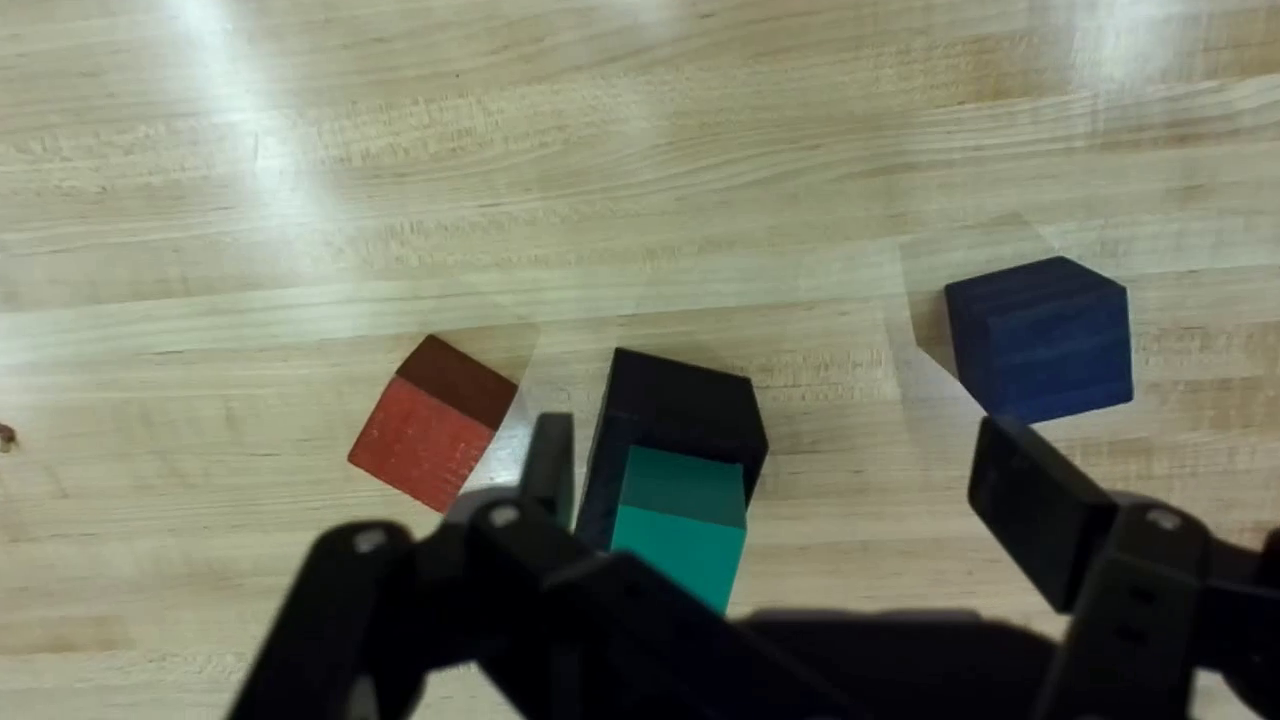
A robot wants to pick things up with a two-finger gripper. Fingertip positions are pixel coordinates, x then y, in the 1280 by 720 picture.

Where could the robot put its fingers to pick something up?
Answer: [[1023, 234], [1033, 424]]

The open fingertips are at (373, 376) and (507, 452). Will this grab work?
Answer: Yes

